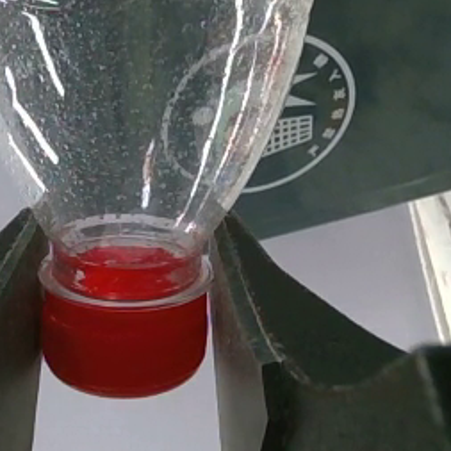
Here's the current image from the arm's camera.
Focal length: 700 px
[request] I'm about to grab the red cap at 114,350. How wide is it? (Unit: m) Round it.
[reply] roughly 0.03 m
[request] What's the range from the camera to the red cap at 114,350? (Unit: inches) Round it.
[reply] Approximately 4 in.
